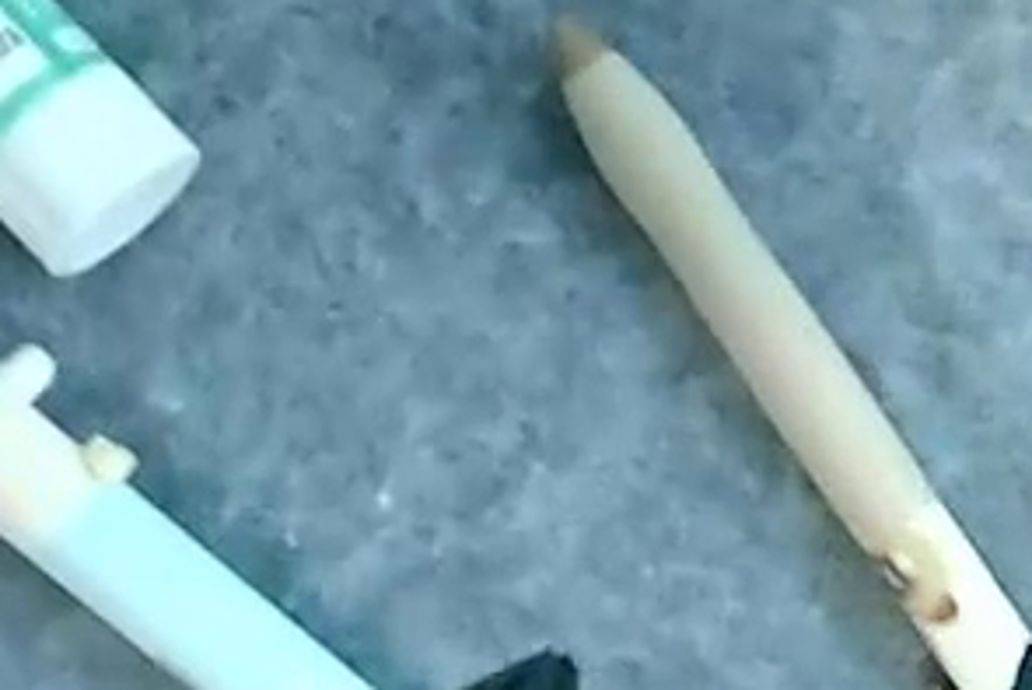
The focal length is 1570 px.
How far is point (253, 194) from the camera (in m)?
0.173
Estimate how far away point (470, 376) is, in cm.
17.7
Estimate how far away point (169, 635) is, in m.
0.163
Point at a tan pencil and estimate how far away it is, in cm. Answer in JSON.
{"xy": [764, 341], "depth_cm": 17.7}
